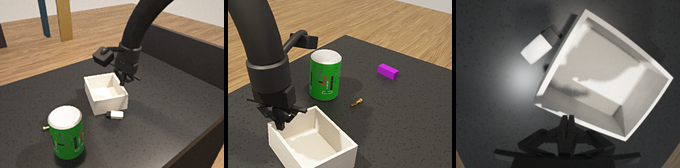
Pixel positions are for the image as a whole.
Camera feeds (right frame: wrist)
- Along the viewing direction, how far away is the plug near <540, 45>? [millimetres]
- About 167 millimetres from the camera.
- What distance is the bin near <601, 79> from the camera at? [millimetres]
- Estimated at 198 millimetres.
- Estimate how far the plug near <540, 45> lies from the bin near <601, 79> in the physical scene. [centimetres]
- Looks like 9.6 centimetres.
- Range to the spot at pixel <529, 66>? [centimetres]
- Close to 18.8 centimetres.
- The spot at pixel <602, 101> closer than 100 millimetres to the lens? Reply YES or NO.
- NO
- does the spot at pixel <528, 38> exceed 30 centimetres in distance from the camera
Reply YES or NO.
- NO
